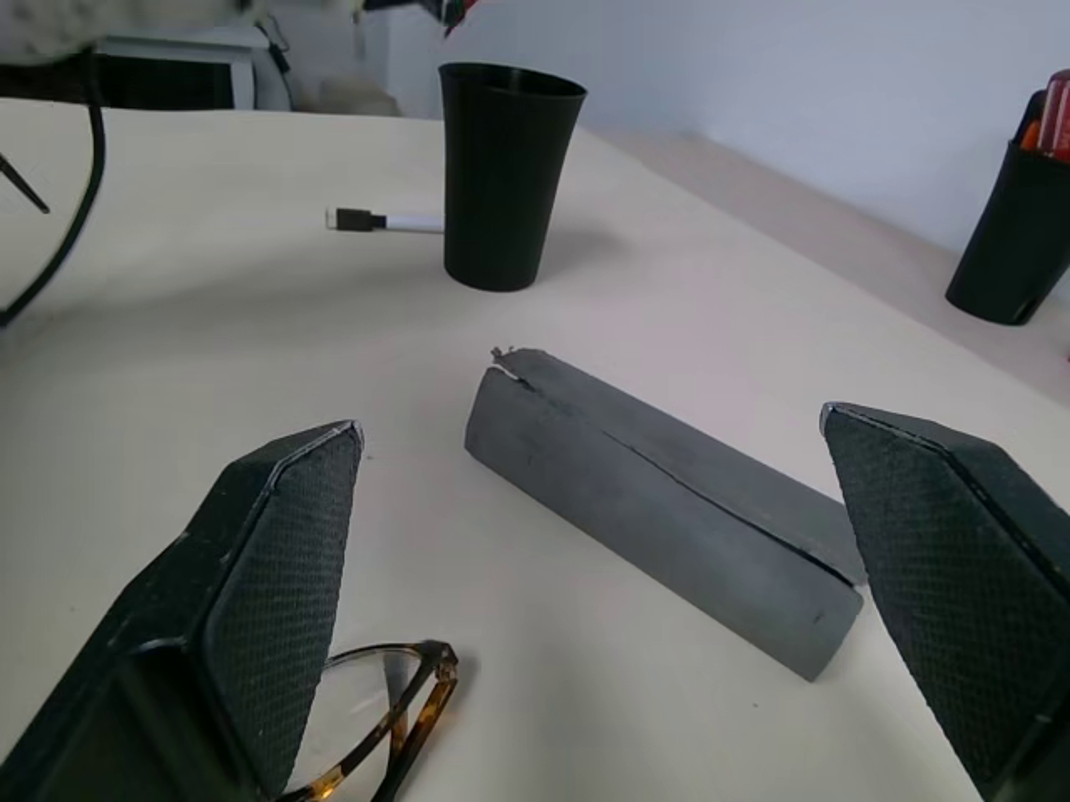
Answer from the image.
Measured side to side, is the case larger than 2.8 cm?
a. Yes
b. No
a
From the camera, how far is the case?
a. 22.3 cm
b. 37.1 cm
a
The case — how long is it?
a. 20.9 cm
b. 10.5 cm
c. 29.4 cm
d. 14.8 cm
d
